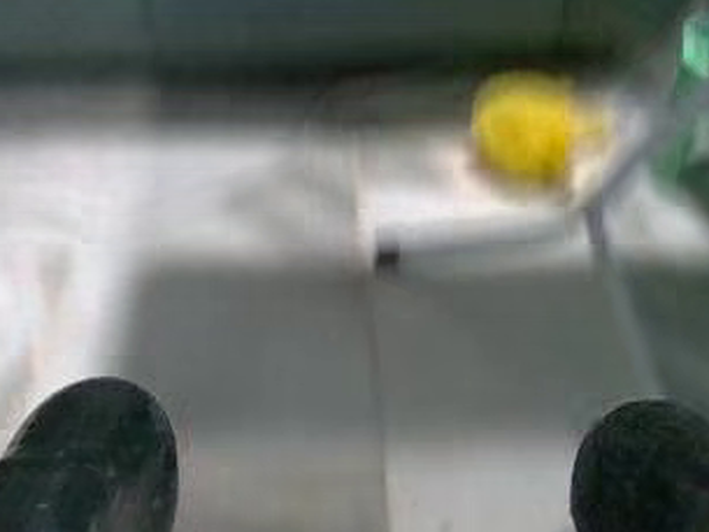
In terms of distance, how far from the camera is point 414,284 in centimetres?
103.8

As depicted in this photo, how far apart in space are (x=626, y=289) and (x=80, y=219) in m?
0.617

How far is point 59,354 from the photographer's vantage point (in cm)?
96.3

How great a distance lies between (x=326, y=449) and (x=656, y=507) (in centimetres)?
82.4

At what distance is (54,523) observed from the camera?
0.222 feet

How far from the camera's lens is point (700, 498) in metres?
0.079

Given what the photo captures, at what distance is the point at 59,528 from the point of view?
6.7 centimetres

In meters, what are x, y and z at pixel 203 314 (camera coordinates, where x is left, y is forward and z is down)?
(0.159, 1.001, 0.052)

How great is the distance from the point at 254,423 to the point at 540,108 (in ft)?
1.831

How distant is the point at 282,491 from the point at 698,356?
1.453ft

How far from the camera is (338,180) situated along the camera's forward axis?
1.157m

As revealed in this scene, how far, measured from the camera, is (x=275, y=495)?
863 millimetres

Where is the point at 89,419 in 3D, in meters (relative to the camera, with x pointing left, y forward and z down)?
(0.025, 0.088, 0.014)

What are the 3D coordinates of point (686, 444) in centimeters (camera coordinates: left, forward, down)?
(-3.0, 8.6, 1.6)

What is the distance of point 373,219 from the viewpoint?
3.644ft

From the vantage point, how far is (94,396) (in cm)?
9.4
